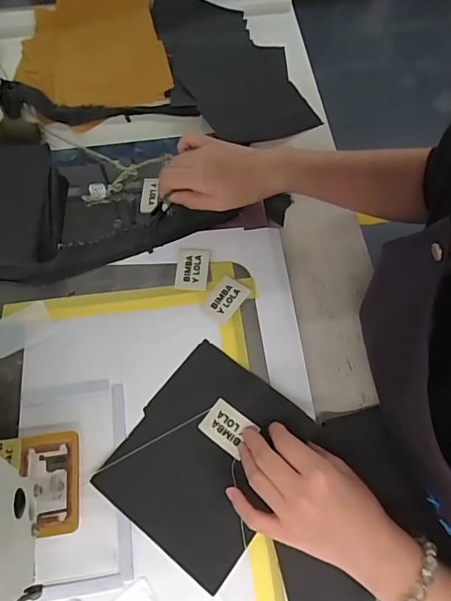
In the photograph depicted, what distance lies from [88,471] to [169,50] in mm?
581

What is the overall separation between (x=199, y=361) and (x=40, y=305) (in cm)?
17.9

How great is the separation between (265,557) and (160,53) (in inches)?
23.27

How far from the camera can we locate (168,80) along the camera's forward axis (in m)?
0.570

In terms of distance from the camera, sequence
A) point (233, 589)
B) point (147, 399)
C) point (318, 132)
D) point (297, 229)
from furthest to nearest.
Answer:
point (318, 132) → point (297, 229) → point (147, 399) → point (233, 589)

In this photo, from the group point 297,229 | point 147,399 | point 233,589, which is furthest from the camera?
point 297,229

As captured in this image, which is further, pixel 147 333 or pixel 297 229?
pixel 297 229

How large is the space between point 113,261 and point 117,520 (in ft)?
0.838

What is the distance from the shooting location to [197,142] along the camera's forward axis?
44.8 centimetres

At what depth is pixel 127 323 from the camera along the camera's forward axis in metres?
0.425

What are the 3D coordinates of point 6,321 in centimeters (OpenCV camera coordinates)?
(-22.7, 2.2, 42.7)

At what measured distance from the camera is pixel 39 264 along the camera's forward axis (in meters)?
0.439

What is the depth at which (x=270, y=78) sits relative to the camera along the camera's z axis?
619 mm

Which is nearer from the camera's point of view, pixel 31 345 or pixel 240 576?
pixel 240 576

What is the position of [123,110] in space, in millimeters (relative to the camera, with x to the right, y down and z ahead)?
(-139, -259, 564)

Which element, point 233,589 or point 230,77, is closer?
point 233,589

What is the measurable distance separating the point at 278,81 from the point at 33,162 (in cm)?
38.1

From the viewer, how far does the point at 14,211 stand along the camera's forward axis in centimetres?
44.0

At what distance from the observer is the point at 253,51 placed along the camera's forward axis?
0.632m

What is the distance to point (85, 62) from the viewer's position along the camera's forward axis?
54.8 cm

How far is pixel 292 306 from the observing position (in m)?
0.449

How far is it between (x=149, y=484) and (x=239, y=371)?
12.9 cm

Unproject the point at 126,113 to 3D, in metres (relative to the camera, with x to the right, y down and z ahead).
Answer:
(-0.136, -0.257, 0.566)
